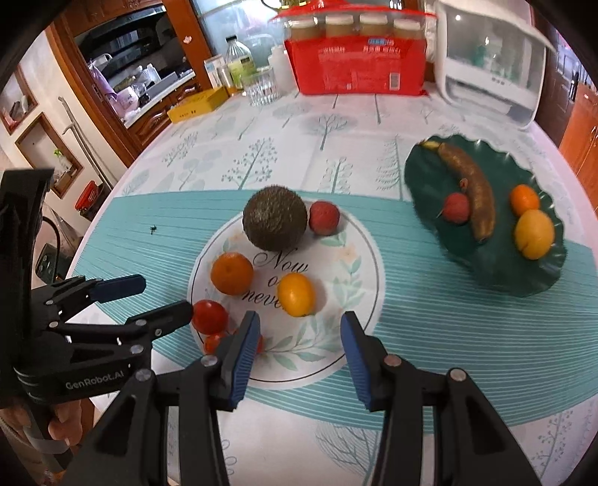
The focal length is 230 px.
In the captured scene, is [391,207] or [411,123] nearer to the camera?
[391,207]

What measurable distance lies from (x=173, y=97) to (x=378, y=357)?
188.3 centimetres

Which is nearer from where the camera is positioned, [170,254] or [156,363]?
[156,363]

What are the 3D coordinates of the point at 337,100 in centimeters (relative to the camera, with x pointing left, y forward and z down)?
(-7.8, 38.9, -32.7)

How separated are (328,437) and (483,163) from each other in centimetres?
37.1

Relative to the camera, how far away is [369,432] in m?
0.134

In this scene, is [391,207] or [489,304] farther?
[391,207]

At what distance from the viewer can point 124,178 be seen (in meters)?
0.446

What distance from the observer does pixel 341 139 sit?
1.015ft

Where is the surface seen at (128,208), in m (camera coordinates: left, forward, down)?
(0.346, 0.358, -0.098)

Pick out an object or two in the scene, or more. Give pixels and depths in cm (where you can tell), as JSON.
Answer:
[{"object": "red lychee", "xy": [324, 218], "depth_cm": 20.8}, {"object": "brown banana", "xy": [471, 191], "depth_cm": 18.0}, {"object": "red box", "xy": [359, 71], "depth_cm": 33.8}, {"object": "white appliance", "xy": [490, 60]}, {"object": "dark green wavy dish", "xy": [497, 269]}]

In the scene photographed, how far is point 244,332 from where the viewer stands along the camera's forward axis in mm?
97

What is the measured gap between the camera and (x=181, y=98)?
1242 millimetres

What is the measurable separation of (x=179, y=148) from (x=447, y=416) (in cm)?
57.5

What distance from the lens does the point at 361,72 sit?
0.339 metres

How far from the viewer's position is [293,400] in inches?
6.26

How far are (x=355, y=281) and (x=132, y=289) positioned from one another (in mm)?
206

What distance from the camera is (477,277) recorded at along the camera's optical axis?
17.2 cm
